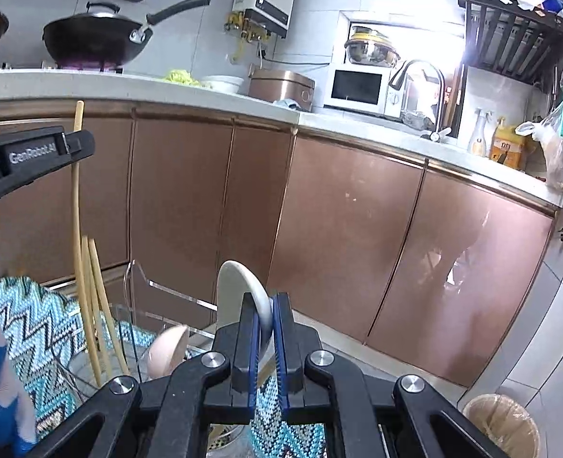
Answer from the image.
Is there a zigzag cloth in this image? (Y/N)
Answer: Y
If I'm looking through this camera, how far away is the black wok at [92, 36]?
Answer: 471 millimeters
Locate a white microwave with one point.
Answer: [358, 86]
